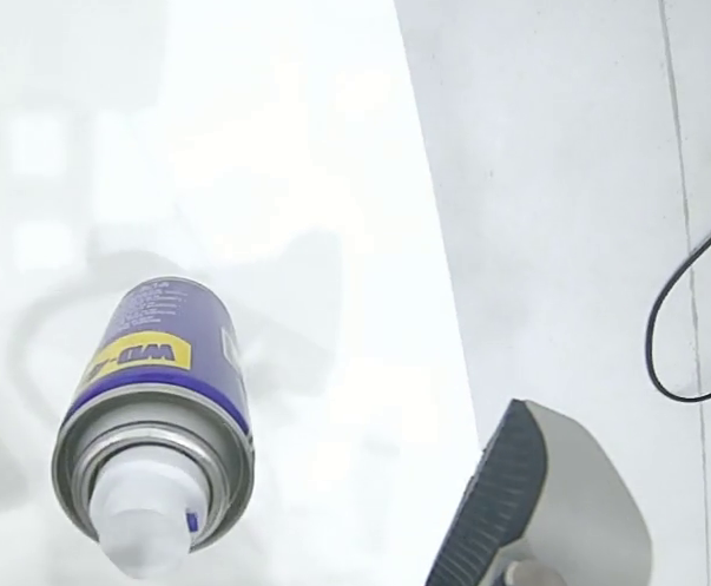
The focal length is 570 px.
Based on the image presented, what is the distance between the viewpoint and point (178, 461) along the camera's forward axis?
103mm

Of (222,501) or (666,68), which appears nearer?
(222,501)

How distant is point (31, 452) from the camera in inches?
7.73

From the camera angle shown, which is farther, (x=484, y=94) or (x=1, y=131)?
(x=484, y=94)

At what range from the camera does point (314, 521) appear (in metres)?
0.234

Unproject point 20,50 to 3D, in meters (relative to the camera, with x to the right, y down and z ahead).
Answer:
(-0.097, -0.071, 0.159)

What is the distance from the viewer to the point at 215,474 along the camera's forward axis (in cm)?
10.5

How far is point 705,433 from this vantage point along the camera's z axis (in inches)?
39.25

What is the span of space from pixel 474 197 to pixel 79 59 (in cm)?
69.1

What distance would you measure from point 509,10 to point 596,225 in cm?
30.2

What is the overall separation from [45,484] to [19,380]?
1.88 inches

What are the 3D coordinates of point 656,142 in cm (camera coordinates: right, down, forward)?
(38.5, -18.9, 85.1)

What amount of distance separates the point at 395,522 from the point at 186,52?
0.198 m

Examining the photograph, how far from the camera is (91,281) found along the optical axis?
18.3cm

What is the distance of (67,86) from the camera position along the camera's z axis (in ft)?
0.543

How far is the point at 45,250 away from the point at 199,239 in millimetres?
52

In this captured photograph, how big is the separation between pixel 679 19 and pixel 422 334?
2.574 feet

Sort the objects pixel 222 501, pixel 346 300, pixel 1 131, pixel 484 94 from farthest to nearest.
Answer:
pixel 484 94 > pixel 346 300 > pixel 1 131 > pixel 222 501

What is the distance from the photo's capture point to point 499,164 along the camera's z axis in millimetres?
812

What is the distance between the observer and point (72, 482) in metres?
0.103

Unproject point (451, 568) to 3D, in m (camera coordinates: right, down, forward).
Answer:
(0.017, 0.050, 0.099)

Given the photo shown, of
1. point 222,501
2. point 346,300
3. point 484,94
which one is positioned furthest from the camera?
point 484,94

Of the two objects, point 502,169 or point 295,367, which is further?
point 502,169
